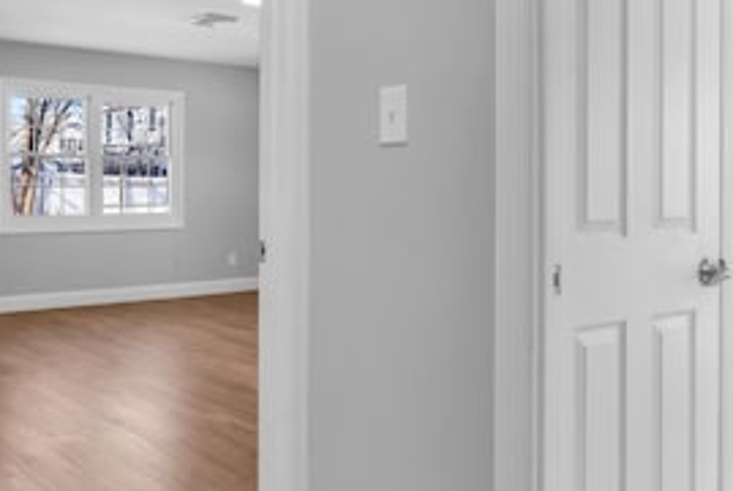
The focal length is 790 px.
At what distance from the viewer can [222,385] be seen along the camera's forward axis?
4.44 meters

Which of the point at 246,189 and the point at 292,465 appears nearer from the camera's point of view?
the point at 292,465

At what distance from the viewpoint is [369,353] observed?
191 cm

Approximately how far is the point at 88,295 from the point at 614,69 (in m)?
6.12

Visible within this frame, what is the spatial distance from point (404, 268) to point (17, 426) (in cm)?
247

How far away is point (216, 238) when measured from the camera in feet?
26.7

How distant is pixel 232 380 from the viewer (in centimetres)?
457

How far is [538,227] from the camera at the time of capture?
1.56m

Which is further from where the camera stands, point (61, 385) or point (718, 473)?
point (61, 385)

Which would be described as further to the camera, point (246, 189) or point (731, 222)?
point (246, 189)

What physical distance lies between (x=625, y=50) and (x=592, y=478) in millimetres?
933

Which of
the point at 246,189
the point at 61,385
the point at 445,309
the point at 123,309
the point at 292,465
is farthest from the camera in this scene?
the point at 246,189

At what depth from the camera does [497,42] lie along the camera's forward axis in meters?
1.59

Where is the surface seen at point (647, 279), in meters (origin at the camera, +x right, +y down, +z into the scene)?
(0.61, 0.07, 1.98)

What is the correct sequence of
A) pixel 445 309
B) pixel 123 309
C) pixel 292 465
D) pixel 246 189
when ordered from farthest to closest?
pixel 246 189 → pixel 123 309 → pixel 292 465 → pixel 445 309

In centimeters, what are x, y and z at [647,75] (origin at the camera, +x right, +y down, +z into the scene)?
(62, -40, 196)

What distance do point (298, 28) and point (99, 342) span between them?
4088 mm

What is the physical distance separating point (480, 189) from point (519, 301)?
239mm

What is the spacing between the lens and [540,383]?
62.4 inches

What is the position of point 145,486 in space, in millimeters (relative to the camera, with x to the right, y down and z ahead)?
(-827, 889, 2900)

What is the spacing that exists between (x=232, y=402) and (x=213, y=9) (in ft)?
9.17

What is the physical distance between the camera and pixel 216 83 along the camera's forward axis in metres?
7.91

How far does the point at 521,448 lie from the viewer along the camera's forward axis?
5.24 ft
